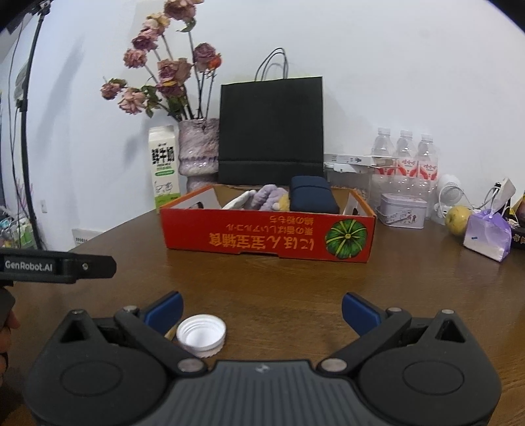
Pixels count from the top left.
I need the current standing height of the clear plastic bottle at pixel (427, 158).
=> 21.4 cm.
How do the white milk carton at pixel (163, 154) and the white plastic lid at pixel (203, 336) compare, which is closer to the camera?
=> The white plastic lid.
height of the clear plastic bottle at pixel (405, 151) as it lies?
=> 21.7 cm.
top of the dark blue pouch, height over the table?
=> 10.1 cm.
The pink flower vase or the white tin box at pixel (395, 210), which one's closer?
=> The white tin box.
